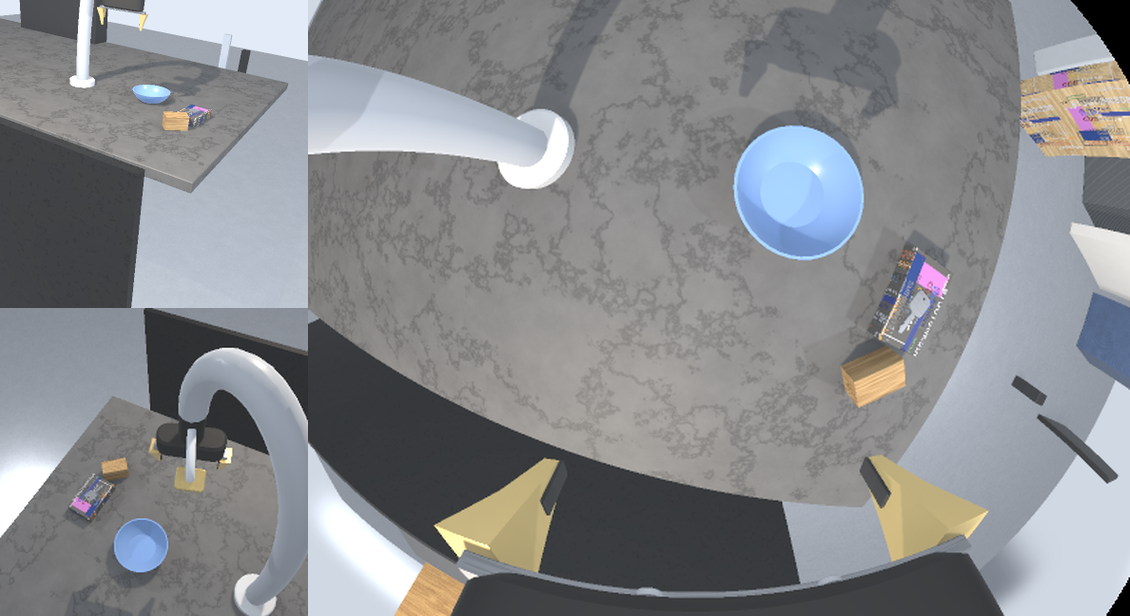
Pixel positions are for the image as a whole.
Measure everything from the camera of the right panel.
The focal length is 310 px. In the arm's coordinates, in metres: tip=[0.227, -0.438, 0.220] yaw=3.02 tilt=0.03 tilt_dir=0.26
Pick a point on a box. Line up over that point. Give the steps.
Box: pixel (900, 293)
Spot straight below the gripper: (707, 297)
Error right in the image: about 0.214 m
Error up in the image: about 0.019 m
Image right, in the arm's axes = (cos(yaw), sin(yaw)) = (cos(3.02), sin(3.02)) = (-0.993, 0.121)
Image up, in the arm's axes = (-sin(yaw), cos(yaw)) = (-0.121, -0.993)
Move = error right * image right + error up * image up = 0.214 * (-0.993, 0.121) + 0.019 * (-0.121, -0.993) = (-0.215, 0.007) m
Goal = tip + move = (0.227, -0.438) + (-0.215, 0.007) = (0.012, -0.431) m
Length of the move = sqrt((-0.215)^2 + 0.007^2) = 0.215 m
Already lined up (within 0.02 m)? 0.215 >= 0.02, so no
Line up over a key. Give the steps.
Key: pixel (915, 308)
Spot straight below the gripper: (707, 297)
Error right in the image: about 0.238 m
Error up in the image: about 0.006 m (measured parallel to the ground, though from here the point appears below the landing spot)
Image right, in the arm's axes = (cos(yaw), sin(yaw)) = (cos(3.02), sin(3.02)) = (-0.993, 0.121)
Image up, in the arm's axes = (-sin(yaw), cos(yaw)) = (-0.121, -0.993)
Move = error right * image right + error up * image up = 0.238 * (-0.993, 0.121) + 0.006 * (-0.121, -0.993) = (-0.237, 0.023) m
Goal = tip + move = (0.227, -0.438) + (-0.237, 0.023) = (-0.010, -0.415) m
Length of the move = sqrt((-0.237)^2 + 0.023^2) = 0.238 m
Already lined up (within 0.02 m)? 0.238 >= 0.02, so no
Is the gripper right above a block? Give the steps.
Block: pixel (874, 375)
Spot straight below the gripper: (707, 297)
Error right in the image: about 0.189 m
Error up in the image: about -0.072 m
Image right, in the arm's axes = (cos(yaw), sin(yaw)) = (cos(3.02), sin(3.02)) = (-0.993, 0.121)
Image up, in the arm's axes = (-sin(yaw), cos(yaw)) = (-0.121, -0.993)
Move = error right * image right + error up * image up = 0.189 * (-0.993, 0.121) + (-0.072) * (-0.121, -0.993) = (-0.179, 0.094) m
Goal = tip + move = (0.227, -0.438) + (-0.179, 0.094) = (0.048, -0.344) m
Length of the move = sqrt((-0.179)^2 + 0.094^2) = 0.202 m
Lined up (within 0.02 m)? 0.202 >= 0.02, so no
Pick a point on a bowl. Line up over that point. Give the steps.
Bowl: pixel (798, 192)
Spot straight below the gripper: (707, 297)
Error right in the image: about 0.091 m
Error up in the image: about 0.115 m
Image right, in the arm's axes = (cos(yaw), sin(yaw)) = (cos(3.02), sin(3.02)) = (-0.993, 0.121)
Image up, in the arm's axes = (-sin(yaw), cos(yaw)) = (-0.121, -0.993)
Move = error right * image right + error up * image up = 0.091 * (-0.993, 0.121) + 0.115 * (-0.121, -0.993) = (-0.104, -0.103) m
Goal = tip + move = (0.227, -0.438) + (-0.104, -0.103) = (0.123, -0.541) m
Length of the move = sqrt((-0.104)^2 + (-0.103)^2) = 0.146 m
Already lined up (within 0.02 m)? 0.146 >= 0.02, so no
